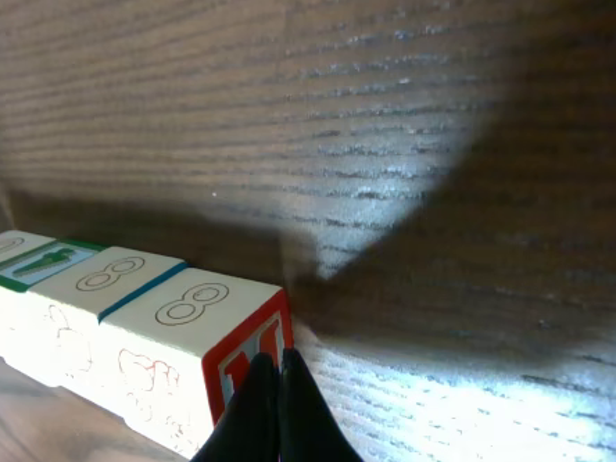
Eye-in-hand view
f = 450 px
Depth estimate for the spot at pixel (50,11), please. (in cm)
10.8
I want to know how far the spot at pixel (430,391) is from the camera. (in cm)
9.4
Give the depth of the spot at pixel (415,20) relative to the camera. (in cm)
7.0
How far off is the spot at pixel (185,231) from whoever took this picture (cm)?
11.2
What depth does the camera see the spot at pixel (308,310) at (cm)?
10.2
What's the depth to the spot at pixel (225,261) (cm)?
10.9
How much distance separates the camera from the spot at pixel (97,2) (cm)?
9.9
